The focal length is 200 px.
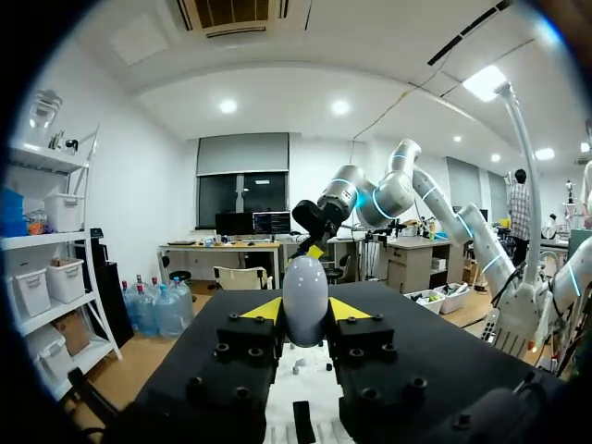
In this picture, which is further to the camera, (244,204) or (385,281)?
(244,204)

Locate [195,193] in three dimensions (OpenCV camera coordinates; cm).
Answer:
(-181.4, -53.3, 284.7)

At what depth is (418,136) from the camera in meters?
2.732

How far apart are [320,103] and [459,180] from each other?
352.1 cm

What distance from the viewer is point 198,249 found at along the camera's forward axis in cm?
214.3

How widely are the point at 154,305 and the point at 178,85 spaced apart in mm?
2143

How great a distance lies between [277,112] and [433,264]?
108.44 inches

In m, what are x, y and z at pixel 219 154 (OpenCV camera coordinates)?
(-1.436, -1.211, 2.906)

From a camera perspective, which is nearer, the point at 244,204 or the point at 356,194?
the point at 356,194

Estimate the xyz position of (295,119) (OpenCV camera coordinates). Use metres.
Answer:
(-0.136, -1.544, 2.539)

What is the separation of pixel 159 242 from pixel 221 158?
167.9 centimetres

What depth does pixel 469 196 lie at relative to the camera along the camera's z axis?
129.91 inches

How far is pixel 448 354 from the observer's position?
244 mm

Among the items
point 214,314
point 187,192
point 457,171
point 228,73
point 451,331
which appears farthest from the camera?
point 457,171

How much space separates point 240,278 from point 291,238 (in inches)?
48.65

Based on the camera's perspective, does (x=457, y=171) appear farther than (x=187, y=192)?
Yes

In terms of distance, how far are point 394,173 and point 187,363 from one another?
66.4cm

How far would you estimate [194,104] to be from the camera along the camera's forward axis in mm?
1737

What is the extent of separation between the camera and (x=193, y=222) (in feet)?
9.272

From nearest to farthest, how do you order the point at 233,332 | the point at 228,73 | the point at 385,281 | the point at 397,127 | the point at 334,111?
the point at 233,332, the point at 228,73, the point at 385,281, the point at 334,111, the point at 397,127

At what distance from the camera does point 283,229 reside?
2828 millimetres

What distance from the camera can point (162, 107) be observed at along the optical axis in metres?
1.578

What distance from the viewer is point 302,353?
1.082 ft
